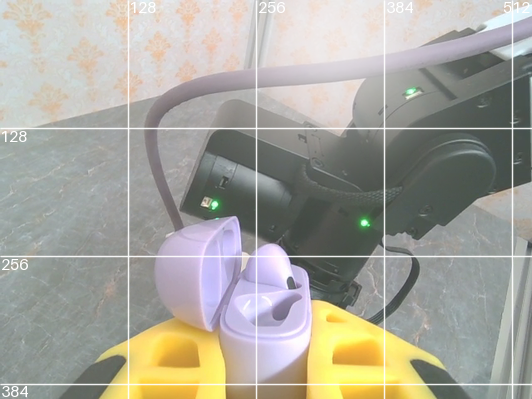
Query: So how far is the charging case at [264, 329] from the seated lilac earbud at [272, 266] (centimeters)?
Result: The estimated distance from the seated lilac earbud at [272, 266] to the charging case at [264, 329] is 2.2 centimeters.
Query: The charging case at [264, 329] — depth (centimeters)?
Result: The range from the camera to the charging case at [264, 329] is 6.7 centimeters.
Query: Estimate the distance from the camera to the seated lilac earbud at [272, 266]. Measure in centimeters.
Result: Measured from the camera, the seated lilac earbud at [272, 266] is 8.7 centimeters away.
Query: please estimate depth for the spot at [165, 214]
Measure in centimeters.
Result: The camera is separated from the spot at [165, 214] by 43.8 centimeters.
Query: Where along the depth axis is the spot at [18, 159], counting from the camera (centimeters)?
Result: From where the picture was taken, the spot at [18, 159] is about 46.1 centimeters away.
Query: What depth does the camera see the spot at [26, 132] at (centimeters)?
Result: The depth of the spot at [26, 132] is 51.3 centimeters.
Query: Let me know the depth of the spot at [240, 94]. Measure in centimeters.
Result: The spot at [240, 94] lies at roughly 77.7 centimeters from the camera.
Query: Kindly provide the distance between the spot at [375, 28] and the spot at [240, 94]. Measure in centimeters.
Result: The segment joining the spot at [375, 28] and the spot at [240, 94] has a length of 32.0 centimeters.
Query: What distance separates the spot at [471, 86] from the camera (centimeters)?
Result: From where the picture was taken, the spot at [471, 86] is about 13.2 centimeters away.
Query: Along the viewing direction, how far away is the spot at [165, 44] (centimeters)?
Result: The depth of the spot at [165, 44] is 64.3 centimeters.
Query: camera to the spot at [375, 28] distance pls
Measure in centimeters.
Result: The depth of the spot at [375, 28] is 63.9 centimeters.
